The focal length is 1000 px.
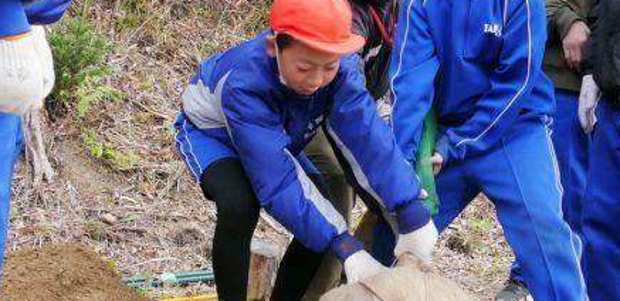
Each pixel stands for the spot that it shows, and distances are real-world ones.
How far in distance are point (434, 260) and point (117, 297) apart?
2.53 metres

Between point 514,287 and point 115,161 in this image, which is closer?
point 514,287

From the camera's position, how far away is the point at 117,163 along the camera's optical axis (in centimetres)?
598

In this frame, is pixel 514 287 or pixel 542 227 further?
pixel 514 287

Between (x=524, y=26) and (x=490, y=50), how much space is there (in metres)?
0.16

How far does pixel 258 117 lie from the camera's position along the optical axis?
3382mm

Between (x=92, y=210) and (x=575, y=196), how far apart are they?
8.72 feet

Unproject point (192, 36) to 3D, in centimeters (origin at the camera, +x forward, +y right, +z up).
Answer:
(726, -85, 83)

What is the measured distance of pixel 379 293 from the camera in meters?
3.13

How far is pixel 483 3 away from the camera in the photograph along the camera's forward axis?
12.3 feet

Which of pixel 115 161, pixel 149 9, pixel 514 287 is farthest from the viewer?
pixel 149 9

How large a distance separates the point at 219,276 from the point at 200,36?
4012mm

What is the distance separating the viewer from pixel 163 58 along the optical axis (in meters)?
6.98

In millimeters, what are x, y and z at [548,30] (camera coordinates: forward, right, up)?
(4320, 1046, 526)

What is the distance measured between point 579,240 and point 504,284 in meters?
1.71

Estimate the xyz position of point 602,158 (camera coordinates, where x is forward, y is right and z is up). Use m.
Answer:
(4.01, 1.19, -0.03)

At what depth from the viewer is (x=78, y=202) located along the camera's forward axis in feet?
18.4

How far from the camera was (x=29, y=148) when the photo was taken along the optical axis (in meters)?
5.60

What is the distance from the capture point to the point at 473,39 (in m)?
3.80

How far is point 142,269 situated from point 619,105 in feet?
8.34

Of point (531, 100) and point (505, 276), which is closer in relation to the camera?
point (531, 100)

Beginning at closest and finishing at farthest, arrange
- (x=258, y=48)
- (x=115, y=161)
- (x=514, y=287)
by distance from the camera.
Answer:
(x=258, y=48) < (x=514, y=287) < (x=115, y=161)

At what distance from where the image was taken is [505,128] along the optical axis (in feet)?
12.4
